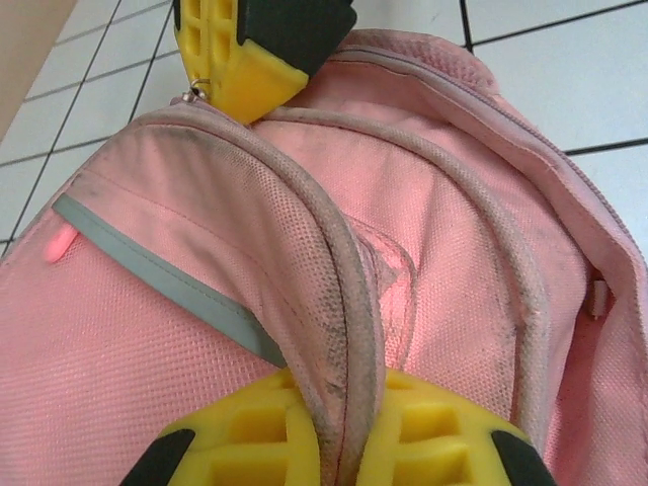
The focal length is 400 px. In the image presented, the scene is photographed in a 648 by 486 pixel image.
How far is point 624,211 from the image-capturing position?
186 mm

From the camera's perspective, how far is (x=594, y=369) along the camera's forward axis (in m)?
0.10

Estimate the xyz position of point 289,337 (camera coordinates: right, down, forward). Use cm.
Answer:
(-0.7, 1.9, 8.2)

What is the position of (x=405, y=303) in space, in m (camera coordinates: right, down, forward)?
(0.020, 0.014, 0.095)

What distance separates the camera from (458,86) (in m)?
0.13

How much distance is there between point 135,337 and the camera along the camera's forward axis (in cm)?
12.3

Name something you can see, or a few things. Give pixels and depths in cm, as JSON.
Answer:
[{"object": "piped seam ridge", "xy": [358, 294], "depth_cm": 7.3}]

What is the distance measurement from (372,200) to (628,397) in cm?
7.8

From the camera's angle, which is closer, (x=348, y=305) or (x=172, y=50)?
(x=348, y=305)

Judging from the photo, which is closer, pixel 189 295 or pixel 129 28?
pixel 189 295

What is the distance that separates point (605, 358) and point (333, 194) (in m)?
0.08

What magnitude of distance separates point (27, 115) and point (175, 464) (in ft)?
1.79

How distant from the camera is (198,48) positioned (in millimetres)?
162

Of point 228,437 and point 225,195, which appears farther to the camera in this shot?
point 225,195

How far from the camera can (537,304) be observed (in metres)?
0.09

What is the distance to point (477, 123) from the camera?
12.7 centimetres

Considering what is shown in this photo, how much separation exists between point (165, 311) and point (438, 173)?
3.55 inches

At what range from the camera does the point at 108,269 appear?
0.478 feet
